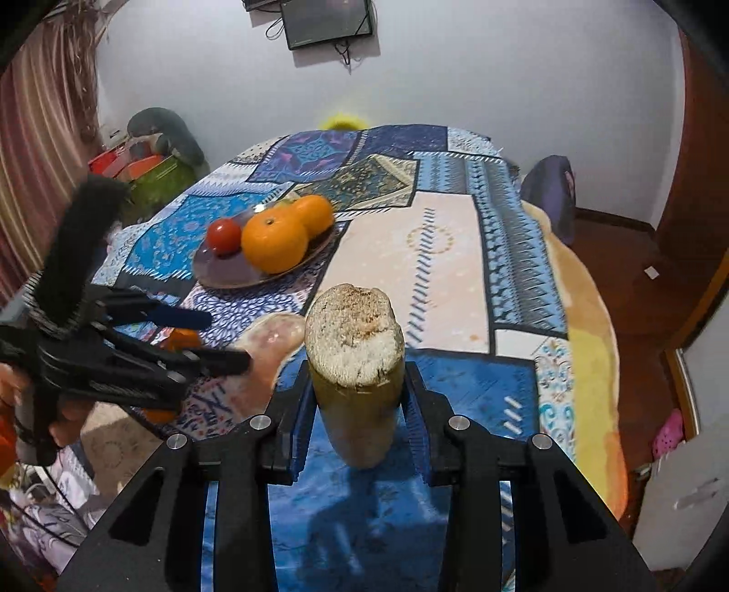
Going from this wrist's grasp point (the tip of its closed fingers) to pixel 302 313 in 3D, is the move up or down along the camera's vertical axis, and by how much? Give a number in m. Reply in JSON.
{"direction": "up", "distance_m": 0.026}

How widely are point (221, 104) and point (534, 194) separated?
1.68 m

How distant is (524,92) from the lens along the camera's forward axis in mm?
868

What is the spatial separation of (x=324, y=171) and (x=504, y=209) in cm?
35.7

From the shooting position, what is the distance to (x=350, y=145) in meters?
0.58

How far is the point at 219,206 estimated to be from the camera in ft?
1.59

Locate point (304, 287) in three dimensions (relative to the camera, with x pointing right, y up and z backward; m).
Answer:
(-0.053, 0.015, -0.284)

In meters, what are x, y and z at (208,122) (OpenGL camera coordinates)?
(-0.848, 1.032, -1.219)

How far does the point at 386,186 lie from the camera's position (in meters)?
0.44

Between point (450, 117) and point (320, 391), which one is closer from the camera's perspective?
point (320, 391)

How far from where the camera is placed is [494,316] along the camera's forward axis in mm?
229

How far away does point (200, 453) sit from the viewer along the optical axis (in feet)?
0.20

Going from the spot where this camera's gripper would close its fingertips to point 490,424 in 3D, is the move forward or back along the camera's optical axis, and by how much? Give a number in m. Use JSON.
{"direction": "forward", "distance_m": 0.039}

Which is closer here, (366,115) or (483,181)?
(483,181)

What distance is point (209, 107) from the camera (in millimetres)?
1149

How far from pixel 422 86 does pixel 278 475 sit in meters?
1.43

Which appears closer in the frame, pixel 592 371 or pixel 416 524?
pixel 416 524

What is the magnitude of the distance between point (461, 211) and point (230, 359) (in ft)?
1.05

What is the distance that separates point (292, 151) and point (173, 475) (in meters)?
0.67

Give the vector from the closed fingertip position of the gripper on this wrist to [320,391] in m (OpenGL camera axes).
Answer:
(-0.013, 0.005, 0.034)

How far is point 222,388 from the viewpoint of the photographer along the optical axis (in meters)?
0.21

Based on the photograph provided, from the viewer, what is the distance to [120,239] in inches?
16.00

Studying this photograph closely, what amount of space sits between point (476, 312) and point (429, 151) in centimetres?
39.3

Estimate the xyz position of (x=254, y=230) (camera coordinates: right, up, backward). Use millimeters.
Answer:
(-95, 67, -247)

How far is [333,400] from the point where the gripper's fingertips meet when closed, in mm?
37

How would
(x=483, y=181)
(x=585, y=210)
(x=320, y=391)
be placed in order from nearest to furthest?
(x=320, y=391)
(x=483, y=181)
(x=585, y=210)

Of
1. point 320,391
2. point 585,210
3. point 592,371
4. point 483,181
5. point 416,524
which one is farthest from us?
point 585,210
